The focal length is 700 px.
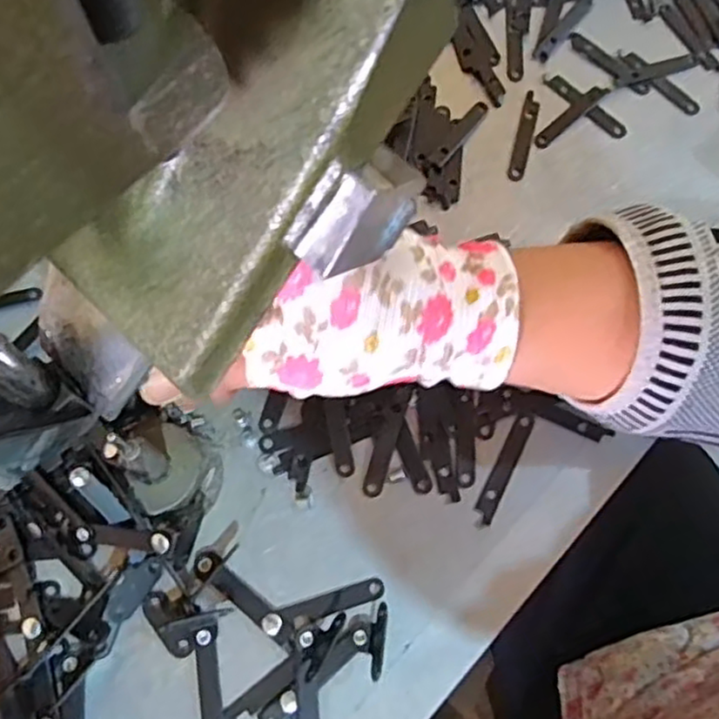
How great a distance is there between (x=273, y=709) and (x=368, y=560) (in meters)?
0.069

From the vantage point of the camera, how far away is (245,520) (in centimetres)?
30.5

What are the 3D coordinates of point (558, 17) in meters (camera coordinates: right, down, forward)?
(0.113, -0.194, 0.397)

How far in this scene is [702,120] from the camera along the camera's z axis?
14.91 inches

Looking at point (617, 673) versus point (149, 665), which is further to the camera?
point (617, 673)

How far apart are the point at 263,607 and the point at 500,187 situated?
232 mm

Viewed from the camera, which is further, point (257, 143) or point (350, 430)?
point (350, 430)

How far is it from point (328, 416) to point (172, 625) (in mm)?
109

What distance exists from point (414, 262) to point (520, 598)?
0.159 m

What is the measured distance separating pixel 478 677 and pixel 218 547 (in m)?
0.331

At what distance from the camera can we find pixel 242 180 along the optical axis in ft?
0.397

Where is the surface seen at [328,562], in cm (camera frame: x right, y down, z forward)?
(-1.3, 8.7, 30.0)

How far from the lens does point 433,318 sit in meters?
0.236

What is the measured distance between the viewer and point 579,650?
1.437ft

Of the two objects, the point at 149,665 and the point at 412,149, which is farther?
the point at 412,149

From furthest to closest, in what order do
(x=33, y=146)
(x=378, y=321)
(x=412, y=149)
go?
1. (x=412, y=149)
2. (x=378, y=321)
3. (x=33, y=146)

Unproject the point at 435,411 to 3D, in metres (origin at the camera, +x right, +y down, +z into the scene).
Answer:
(0.035, 0.024, 0.320)

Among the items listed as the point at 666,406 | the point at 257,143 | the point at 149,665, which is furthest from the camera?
the point at 149,665

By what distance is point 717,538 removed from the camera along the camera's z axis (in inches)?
17.14

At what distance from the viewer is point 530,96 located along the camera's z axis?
1.236ft

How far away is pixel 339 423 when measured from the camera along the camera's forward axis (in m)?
0.314

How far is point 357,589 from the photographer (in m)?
0.297

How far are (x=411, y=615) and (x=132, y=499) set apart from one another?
127 mm
